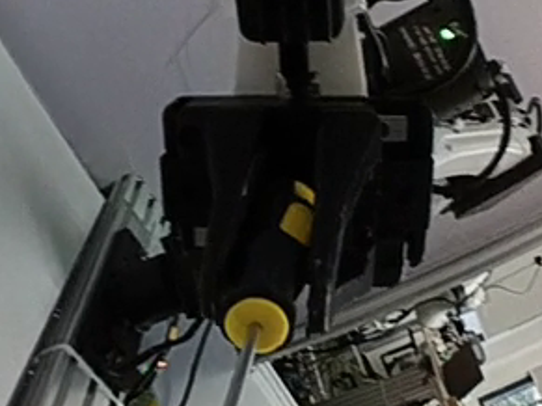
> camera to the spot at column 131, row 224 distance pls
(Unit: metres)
From the viewpoint of this photo, the spot at column 131, row 224 is 0.720 m away.
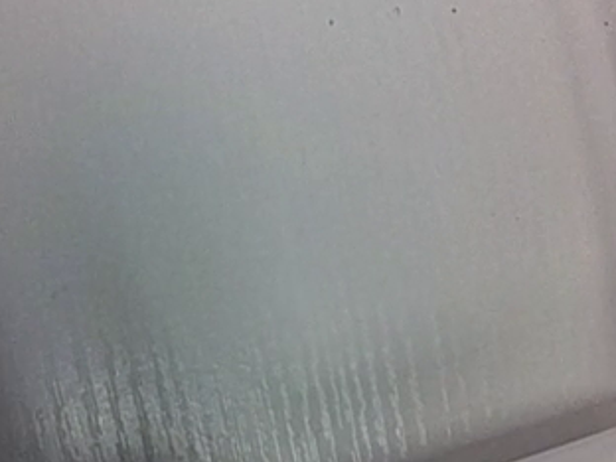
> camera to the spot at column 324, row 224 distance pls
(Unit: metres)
From the viewpoint of this photo, the spot at column 324, row 224 is 0.111 m away.
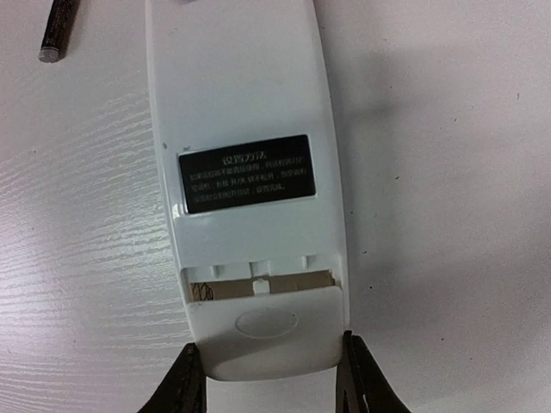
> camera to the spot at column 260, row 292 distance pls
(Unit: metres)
From the viewpoint of this photo, the spot at column 260, row 292 is 0.086 m away.
